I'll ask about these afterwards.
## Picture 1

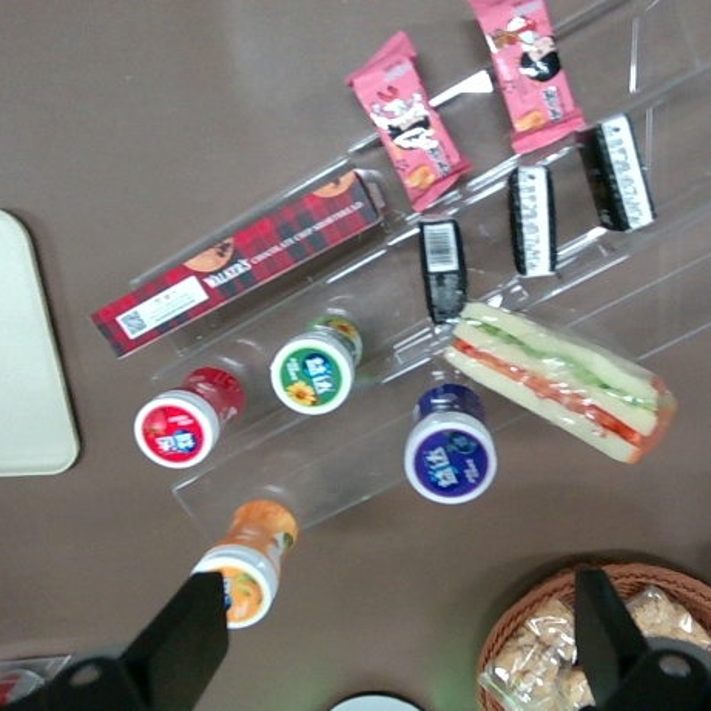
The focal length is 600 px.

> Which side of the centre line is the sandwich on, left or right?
right
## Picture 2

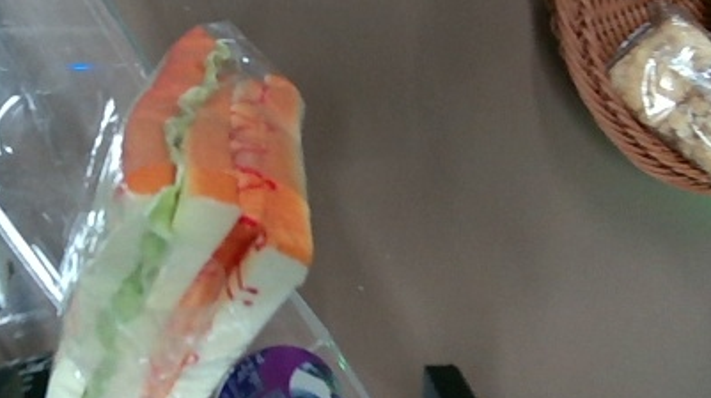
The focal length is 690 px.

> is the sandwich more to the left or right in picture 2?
left
